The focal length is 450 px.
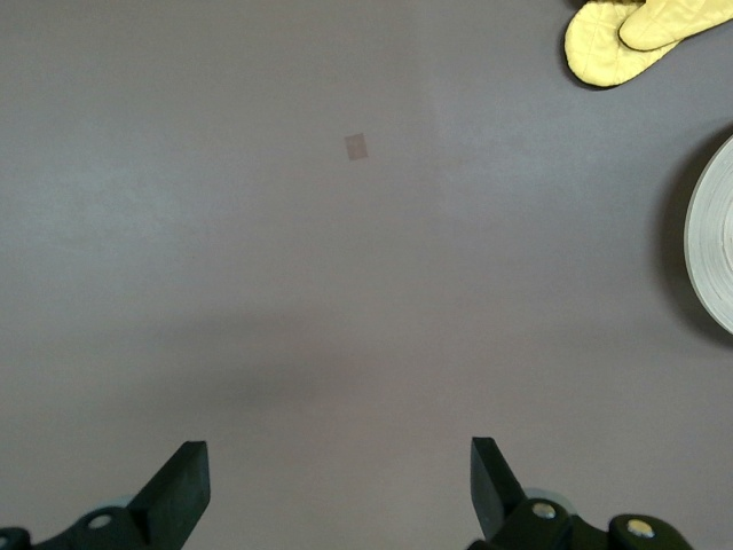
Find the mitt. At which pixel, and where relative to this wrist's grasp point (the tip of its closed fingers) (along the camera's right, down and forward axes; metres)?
[623, 40], offset (0.301, -0.336, 0.339)

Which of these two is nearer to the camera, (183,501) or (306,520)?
(183,501)

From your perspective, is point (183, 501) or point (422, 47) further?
point (422, 47)

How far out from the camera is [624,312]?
0.560m

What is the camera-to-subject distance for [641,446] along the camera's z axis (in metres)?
0.581

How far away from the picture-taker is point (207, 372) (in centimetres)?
59.0

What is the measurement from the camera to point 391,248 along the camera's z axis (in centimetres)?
56.0

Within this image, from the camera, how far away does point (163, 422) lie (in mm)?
601

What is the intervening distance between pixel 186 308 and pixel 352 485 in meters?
0.325

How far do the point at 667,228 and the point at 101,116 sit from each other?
0.721 metres

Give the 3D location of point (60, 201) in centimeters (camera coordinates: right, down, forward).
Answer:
(-40.1, -10.2, 56.9)

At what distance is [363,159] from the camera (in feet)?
1.799

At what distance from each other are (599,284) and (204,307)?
0.507 meters

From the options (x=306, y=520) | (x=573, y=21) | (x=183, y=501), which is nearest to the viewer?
(x=183, y=501)

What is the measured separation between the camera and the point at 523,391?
1.894 ft

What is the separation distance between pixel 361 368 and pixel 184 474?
1.494 feet

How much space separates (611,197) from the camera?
1.784ft

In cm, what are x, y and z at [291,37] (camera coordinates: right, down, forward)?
(-9.5, -29.4, 53.5)
